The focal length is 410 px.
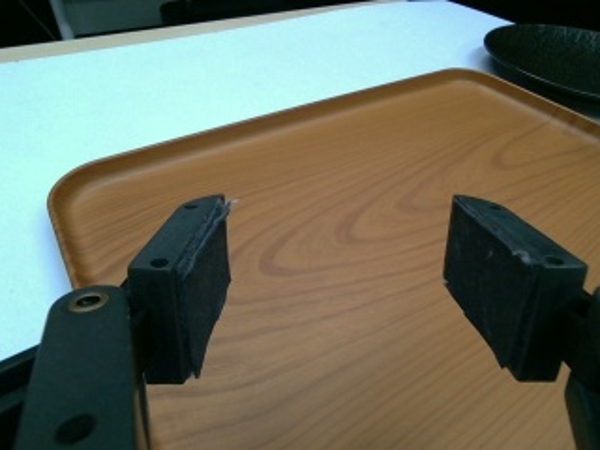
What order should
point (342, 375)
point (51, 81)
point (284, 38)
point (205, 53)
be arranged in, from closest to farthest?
point (342, 375)
point (51, 81)
point (205, 53)
point (284, 38)

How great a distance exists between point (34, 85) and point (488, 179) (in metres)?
0.36

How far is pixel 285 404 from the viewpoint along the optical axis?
0.16 m

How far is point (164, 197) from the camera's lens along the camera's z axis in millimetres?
244

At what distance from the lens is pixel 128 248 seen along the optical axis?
0.701 feet

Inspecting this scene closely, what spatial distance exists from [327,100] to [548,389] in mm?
244

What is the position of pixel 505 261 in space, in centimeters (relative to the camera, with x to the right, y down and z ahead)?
(4.3, 0.8, 8.3)

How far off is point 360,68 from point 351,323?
11.86 inches

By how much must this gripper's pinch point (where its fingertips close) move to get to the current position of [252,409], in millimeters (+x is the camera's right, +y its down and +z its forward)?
(-27, 76, 51)

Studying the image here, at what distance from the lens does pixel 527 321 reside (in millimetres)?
77

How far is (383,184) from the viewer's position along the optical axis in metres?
0.26

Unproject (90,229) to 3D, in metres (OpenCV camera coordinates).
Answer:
(-0.112, 0.003, 0.222)

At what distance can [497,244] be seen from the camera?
85 mm

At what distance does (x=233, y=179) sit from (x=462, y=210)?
0.18 metres

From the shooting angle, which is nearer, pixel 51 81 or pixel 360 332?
pixel 360 332

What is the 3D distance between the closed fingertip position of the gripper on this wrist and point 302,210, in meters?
0.14

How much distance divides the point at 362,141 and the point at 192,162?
4.82 inches

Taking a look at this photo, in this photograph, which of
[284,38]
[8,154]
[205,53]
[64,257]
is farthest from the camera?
[284,38]

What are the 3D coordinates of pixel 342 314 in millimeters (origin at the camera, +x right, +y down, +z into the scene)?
(20, 42, 191)

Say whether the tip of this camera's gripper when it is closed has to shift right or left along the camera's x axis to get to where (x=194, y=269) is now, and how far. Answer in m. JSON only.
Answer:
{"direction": "left", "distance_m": 0.029}

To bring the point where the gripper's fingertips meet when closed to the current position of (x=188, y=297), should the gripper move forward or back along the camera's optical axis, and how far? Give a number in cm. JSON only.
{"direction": "back", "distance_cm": 2.9}

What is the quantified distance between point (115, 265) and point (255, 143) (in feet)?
0.43

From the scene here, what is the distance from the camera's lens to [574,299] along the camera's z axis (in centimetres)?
7.5

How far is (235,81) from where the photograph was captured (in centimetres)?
36.9

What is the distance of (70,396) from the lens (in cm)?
5.4

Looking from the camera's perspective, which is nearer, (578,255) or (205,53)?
(578,255)

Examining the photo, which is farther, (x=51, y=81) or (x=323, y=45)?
(x=323, y=45)
